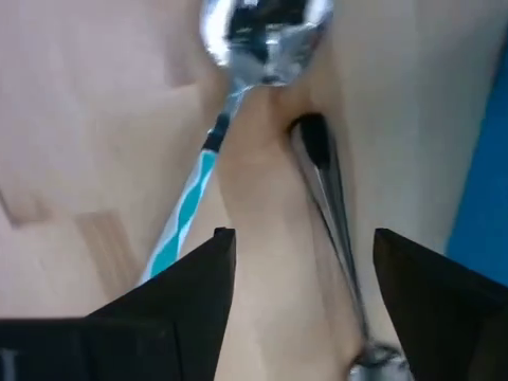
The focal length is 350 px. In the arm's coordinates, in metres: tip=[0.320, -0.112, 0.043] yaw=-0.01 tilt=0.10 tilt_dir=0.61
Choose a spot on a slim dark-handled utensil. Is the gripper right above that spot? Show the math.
Slim dark-handled utensil: pixel (330, 228)
Spot straight below the gripper: (295, 198)
Offset right in the image ≈ 0.016 m
Offset up in the image ≈ -0.016 m
Image right, in the arm's axes = (cos(yaw), sin(yaw)) = (cos(-0.01), sin(-0.01)) = (1.000, -0.010)
Image up, in the arm's axes = (-sin(yaw), cos(yaw)) = (0.010, 1.000)
Move = offset right × image right + offset up × image up = 0.016 × (1.000, -0.010) + (-0.016) × (0.010, 1.000) = (0.016, -0.016) m
Goal = tip + move = (0.320, -0.112) + (0.016, -0.016) = (0.336, -0.128) m
Distance to move = √(0.016² + (-0.016)²) = 0.023 m
Lined up (within 0.02 m)? 0.023 ≥ 0.02, so no
